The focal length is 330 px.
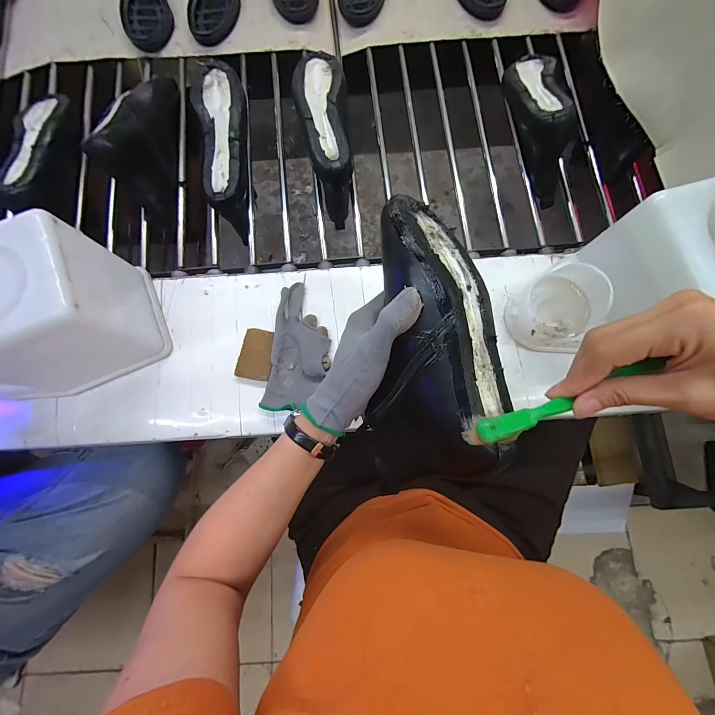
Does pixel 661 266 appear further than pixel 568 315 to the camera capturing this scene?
No

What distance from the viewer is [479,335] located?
256 millimetres

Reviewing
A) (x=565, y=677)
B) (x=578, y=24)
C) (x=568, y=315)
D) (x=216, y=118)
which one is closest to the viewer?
(x=565, y=677)

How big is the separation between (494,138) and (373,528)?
64.4 cm

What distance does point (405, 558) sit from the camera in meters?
0.226

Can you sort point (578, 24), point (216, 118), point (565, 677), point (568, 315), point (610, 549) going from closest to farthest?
point (565, 677)
point (568, 315)
point (216, 118)
point (578, 24)
point (610, 549)

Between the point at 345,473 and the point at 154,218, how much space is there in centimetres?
52.1

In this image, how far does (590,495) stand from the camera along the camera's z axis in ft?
3.703

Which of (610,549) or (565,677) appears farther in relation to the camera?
(610,549)

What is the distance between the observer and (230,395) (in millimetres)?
443

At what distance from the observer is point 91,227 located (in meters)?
0.572

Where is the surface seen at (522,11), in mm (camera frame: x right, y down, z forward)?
(305, -641, 606)

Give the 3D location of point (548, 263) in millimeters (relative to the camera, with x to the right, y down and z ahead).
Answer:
(277, -137, 476)

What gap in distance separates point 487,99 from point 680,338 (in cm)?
60.4

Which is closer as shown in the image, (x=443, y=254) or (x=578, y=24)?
(x=443, y=254)

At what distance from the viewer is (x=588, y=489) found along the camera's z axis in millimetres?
1128

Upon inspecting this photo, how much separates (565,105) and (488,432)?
51.3 centimetres

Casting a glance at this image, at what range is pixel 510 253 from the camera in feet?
1.678

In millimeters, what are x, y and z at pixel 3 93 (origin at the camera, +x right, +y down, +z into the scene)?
(-668, -497, 616)

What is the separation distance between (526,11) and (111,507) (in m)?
1.107

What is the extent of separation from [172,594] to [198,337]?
307 mm

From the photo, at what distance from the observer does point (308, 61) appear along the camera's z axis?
0.527 m

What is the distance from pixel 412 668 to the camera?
167 millimetres
